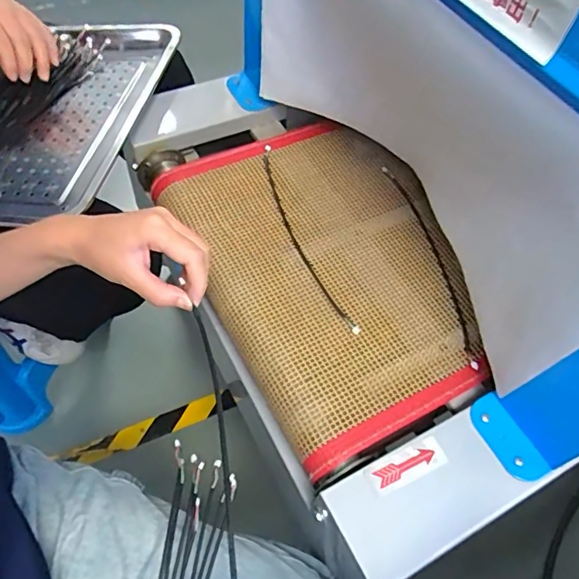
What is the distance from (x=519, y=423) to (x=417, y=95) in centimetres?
29.8

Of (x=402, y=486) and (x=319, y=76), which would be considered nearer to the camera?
(x=402, y=486)

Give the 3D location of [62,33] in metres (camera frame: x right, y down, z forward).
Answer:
(-0.331, -0.373, 0.744)

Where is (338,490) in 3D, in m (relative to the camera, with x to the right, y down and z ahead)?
(0.040, 0.164, 0.417)

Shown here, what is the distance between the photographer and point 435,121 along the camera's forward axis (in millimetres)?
436

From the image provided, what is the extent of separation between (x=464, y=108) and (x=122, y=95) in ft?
1.555

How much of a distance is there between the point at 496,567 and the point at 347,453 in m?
0.664

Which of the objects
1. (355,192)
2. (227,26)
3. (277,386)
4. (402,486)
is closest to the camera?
(402,486)

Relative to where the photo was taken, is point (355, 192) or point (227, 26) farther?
point (227, 26)

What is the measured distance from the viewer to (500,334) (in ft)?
1.507

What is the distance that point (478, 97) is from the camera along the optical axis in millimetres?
373

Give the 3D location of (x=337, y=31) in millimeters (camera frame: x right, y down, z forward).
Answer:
(47, -253, 501)

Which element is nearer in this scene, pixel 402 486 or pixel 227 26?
pixel 402 486

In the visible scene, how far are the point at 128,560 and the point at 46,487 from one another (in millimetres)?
104

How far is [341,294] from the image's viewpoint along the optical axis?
53.6cm

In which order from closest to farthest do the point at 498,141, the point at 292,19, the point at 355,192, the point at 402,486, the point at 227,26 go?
1. the point at 498,141
2. the point at 402,486
3. the point at 292,19
4. the point at 355,192
5. the point at 227,26

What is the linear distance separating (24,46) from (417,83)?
0.494 meters

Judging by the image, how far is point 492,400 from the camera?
461 millimetres

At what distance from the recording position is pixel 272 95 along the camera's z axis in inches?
25.33

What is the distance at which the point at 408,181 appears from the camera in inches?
24.43

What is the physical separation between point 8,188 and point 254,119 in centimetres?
31.1

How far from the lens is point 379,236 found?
0.582m

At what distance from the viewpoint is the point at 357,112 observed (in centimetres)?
55.0
